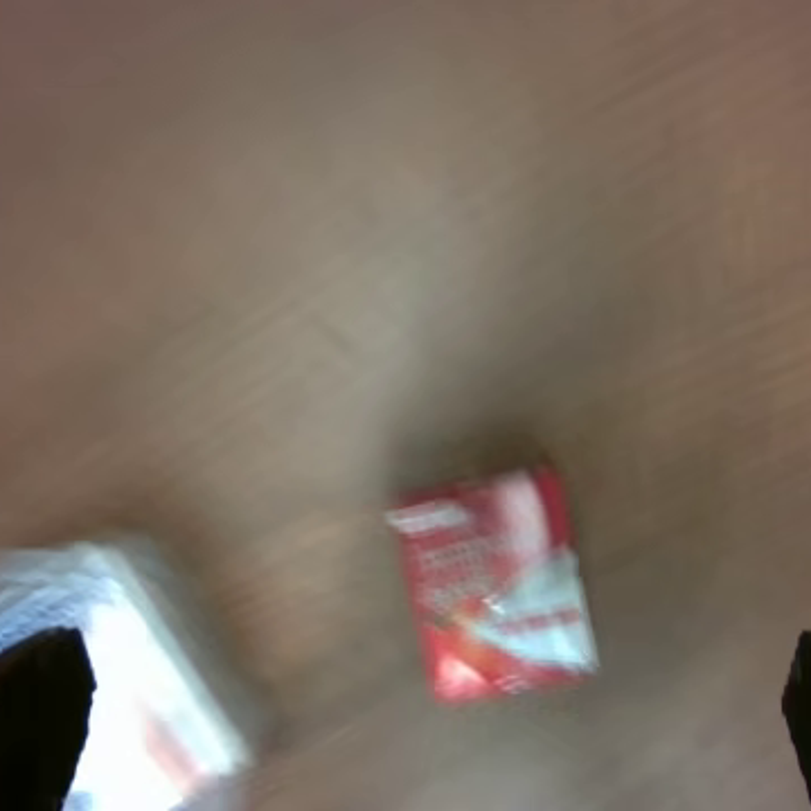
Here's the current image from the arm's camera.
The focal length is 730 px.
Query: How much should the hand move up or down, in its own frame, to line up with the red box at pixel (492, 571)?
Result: 4.9 inches down.
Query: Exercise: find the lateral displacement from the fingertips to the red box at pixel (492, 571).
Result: 1.0 inches to the right.
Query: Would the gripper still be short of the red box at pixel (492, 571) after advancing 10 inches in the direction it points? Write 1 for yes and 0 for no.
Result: 0
